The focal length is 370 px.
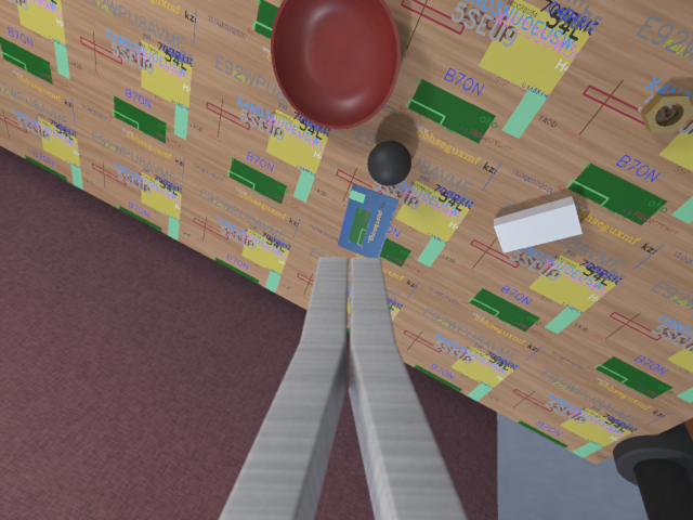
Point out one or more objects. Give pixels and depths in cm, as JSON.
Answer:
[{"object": "nut", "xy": [671, 122], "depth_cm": 28.1}, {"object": "card", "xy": [366, 221], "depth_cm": 42.4}, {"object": "bowl", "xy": [336, 59], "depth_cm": 33.8}, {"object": "block", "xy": [538, 224], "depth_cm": 34.6}, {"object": "ball", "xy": [389, 163], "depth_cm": 33.6}]

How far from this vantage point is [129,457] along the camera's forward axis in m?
0.541

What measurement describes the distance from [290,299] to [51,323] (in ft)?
1.471

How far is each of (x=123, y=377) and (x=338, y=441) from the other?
386 millimetres

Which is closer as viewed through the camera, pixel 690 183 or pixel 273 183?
pixel 690 183

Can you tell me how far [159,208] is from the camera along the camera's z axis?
0.522m

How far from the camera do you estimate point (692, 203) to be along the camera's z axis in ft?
1.027

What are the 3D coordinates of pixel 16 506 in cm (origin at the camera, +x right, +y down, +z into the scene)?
(-41.6, 31.1, 46.4)

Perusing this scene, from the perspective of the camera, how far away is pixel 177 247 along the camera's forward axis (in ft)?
2.839

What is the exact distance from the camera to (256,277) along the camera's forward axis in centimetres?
53.5

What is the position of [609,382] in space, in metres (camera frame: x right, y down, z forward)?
(0.312, 0.146, 0.437)

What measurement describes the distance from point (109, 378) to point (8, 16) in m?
0.514

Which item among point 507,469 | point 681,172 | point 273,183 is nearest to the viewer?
point 681,172

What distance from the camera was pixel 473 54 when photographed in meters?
0.306

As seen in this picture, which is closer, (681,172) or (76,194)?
(681,172)

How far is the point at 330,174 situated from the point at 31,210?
0.770 m

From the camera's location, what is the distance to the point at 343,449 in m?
0.661

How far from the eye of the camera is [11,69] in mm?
473
